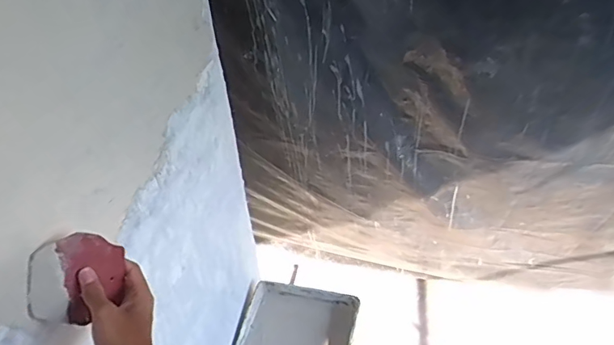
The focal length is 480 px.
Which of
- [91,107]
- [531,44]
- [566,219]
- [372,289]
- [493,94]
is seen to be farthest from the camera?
[372,289]

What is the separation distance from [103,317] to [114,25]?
34.8 centimetres

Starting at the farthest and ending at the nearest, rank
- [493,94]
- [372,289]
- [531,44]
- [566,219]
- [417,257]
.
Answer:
[372,289], [417,257], [566,219], [493,94], [531,44]

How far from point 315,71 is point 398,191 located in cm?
43.6

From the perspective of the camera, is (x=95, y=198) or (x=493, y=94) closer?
(x=95, y=198)

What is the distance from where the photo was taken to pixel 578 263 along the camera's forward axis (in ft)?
4.507

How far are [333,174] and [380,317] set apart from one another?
2.136ft

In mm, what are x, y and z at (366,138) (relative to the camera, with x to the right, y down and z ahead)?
(140, -80, 1139)

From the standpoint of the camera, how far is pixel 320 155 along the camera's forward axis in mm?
1218

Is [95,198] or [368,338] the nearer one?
[95,198]

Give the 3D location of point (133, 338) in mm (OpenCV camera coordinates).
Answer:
(-174, 167, 480)

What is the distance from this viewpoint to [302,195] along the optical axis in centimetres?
139.0

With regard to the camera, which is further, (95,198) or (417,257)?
(417,257)

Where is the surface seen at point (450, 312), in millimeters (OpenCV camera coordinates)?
(470, 460, 1602)

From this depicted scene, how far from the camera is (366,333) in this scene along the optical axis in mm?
1635

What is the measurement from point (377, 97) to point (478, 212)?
473 mm

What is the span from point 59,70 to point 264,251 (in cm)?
140.4

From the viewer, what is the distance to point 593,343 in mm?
1606

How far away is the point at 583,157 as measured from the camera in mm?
1025

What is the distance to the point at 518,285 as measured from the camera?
5.138ft

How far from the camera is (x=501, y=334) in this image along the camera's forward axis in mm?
1621

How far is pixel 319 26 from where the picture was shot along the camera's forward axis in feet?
3.074

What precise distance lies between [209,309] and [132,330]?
51.3cm
